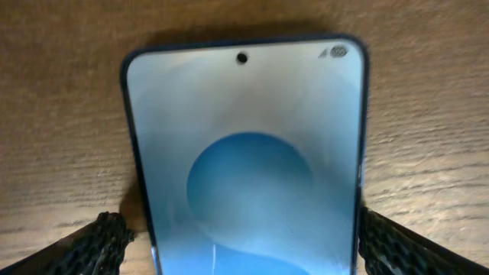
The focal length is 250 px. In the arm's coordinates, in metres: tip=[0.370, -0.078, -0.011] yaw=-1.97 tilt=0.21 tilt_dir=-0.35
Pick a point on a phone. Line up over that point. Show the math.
Phone: pixel (247, 109)
Going straight down, the gripper lands at: (242, 226)
Error right in the image: about 0.002 m
Error up in the image: about 0.045 m
Image right, in the arm's axes = (cos(yaw), sin(yaw)) = (cos(-1.97), sin(-1.97)) = (-0.389, -0.921)
Image up, in the arm's axes = (-sin(yaw), cos(yaw)) = (0.921, -0.389)
Move = error right * image right + error up * image up = 0.002 * (-0.389, -0.921) + 0.045 * (0.921, -0.389) = (0.041, -0.019) m
New position = tip + move = (0.370, -0.078) + (0.041, -0.019) = (0.411, -0.097) m
Length of the move = sqrt(0.041^2 + (-0.019)^2) = 0.045 m
Lined up before the move (within 0.02 m)? 0.045 >= 0.02, so no
